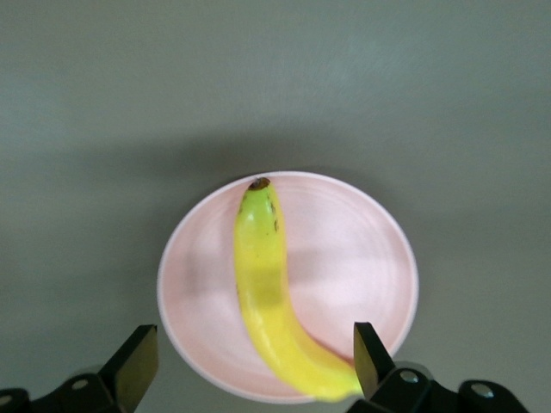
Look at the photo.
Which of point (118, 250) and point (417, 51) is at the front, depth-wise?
point (417, 51)
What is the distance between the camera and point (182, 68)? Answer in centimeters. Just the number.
23.2
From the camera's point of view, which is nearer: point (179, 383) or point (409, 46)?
point (409, 46)
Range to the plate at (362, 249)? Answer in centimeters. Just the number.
25.9
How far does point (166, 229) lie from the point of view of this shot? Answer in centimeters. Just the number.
26.4
